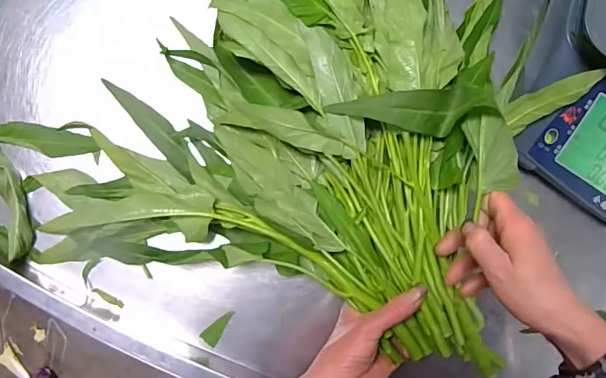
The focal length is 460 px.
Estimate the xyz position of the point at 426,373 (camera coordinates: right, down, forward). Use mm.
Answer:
(135, 196, 456)

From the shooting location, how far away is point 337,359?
346 mm

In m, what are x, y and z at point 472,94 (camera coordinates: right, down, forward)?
(0.141, -0.078, 0.359)

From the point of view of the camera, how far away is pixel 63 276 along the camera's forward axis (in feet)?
1.361

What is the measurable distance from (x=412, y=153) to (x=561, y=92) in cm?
15.7

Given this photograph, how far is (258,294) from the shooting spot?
16.90 inches

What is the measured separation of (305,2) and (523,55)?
0.244 meters

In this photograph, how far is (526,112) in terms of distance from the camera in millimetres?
386

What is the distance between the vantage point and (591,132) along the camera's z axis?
38.9 cm

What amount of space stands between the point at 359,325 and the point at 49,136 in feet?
1.162

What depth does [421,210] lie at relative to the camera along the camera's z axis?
0.383m

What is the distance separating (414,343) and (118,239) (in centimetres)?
28.9

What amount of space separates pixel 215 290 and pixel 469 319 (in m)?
0.236

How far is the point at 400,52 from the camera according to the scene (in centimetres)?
36.0

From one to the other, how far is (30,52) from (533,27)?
0.561 m

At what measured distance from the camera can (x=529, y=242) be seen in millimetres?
294

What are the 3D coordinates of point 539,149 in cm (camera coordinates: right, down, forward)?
(23.5, -3.8, 41.3)

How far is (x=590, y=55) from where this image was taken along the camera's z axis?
1.143ft
